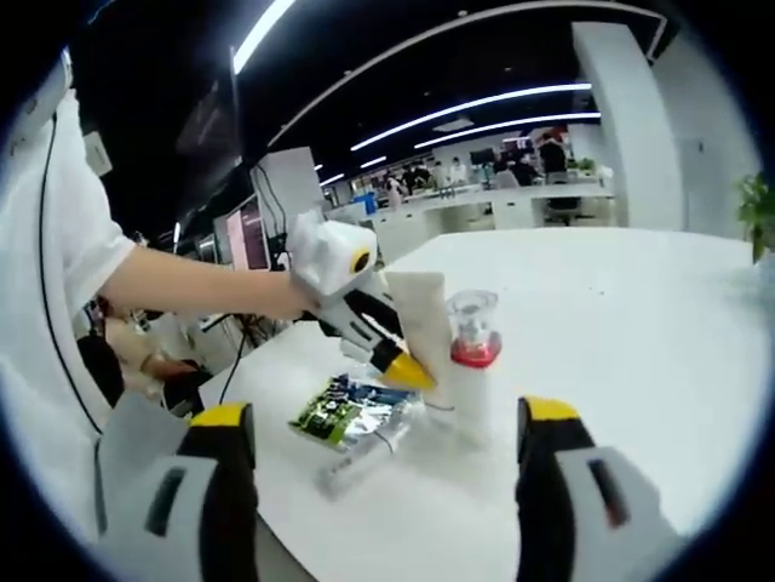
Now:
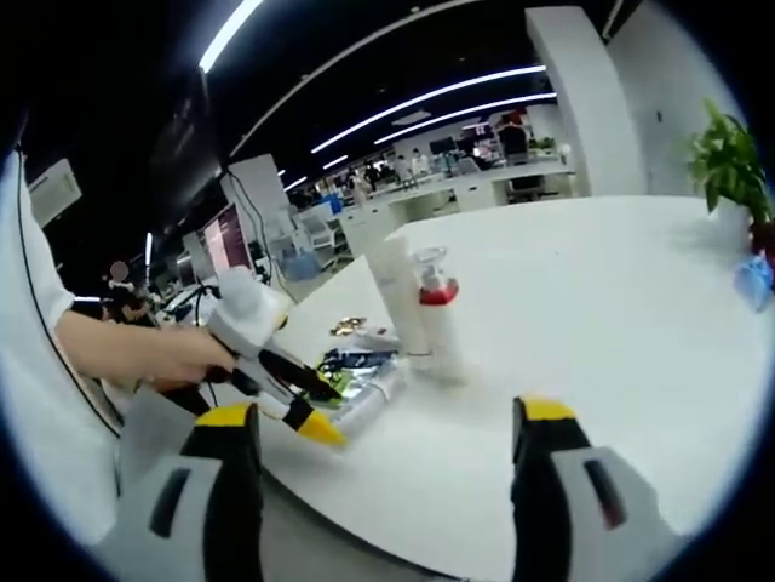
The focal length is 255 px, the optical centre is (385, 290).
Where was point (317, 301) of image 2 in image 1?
hidden
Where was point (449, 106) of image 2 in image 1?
[492, 116]
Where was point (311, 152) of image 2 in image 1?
[351, 149]
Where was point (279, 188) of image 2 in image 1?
[314, 182]
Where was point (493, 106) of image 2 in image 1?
[535, 120]
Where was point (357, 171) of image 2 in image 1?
[395, 174]
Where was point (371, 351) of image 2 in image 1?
[385, 386]
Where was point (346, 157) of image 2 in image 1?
[385, 158]
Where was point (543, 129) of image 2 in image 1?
[583, 149]
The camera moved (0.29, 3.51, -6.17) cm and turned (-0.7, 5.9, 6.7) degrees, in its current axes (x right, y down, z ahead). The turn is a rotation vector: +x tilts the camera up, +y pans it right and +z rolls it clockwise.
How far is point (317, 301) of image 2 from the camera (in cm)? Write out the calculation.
Match in image 1: hidden, so can't triangulate
Estimated depth ≈ 72.8 cm
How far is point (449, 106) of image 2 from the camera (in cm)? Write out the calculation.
Match in image 1: (492, 116)
Lens distortion: too large to triangulate
Estimated depth ≈ 456.3 cm
